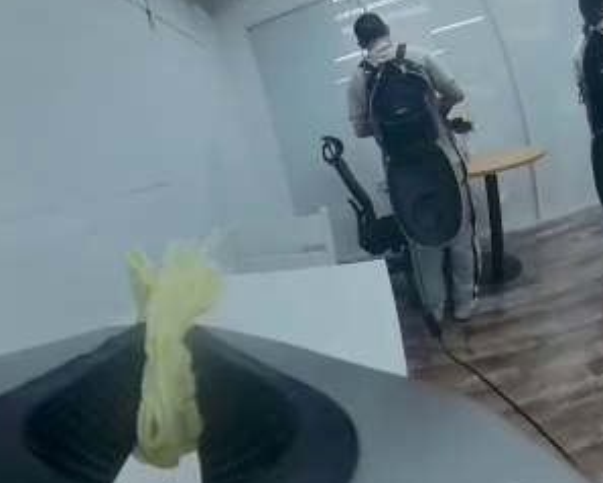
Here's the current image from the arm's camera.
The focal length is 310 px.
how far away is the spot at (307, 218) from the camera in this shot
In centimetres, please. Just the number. 105
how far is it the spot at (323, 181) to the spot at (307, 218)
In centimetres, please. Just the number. 165
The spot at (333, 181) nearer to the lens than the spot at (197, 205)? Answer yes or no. No.
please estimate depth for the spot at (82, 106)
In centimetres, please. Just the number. 81
